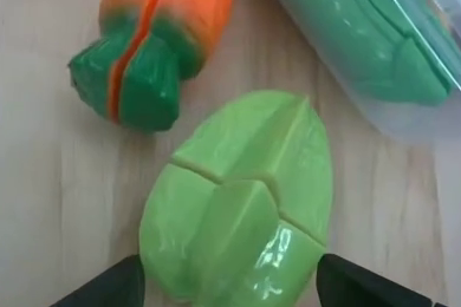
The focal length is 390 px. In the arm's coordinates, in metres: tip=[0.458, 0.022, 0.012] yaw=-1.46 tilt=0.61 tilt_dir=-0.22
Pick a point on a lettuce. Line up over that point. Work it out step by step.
Lettuce: pixel (240, 213)
Where the gripper would land: (233, 268)
Gap right in the picture ≈ -0.003 m
Gap up in the picture ≈ 0.013 m
Picture right, in the arm's axes = (cos(yaw), sin(yaw)) = (cos(-1.46), sin(-1.46)) = (0.111, -0.994)
Picture up, in the arm's axes = (-sin(yaw), cos(yaw)) = (0.994, 0.111)
Move = gap right × picture right + gap up × picture up = -0.003 × (0.111, -0.994) + 0.013 × (0.994, 0.111) = (0.013, 0.004) m
Goal = tip + move = (0.458, 0.022) + (0.013, 0.004) = (0.471, 0.026) m
Distance to move = √(0.013² + 0.004²) = 0.014 m
Lined up already (within 0.02 m)? 0.014 < 0.02, so yes
